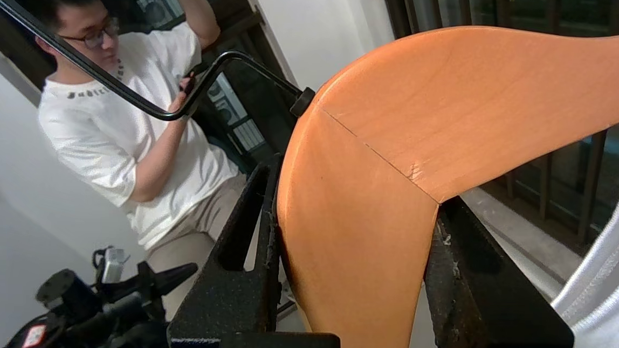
point [555, 282]–the white shirt near [133, 134] distance: 138.5 cm.
range point [242, 39] to point [552, 284]: 136.3 cm.
camera-to-point [544, 227] distance: 108.4 cm.
the white shirt near [133, 134] range from camera: 107.4 cm.
camera range to point [104, 53]: 100.2 cm.
nearer item, point [555, 282] vs point [242, 39]: Point [555, 282].
camera-to-point [2, 183] distance: 122.3 cm.
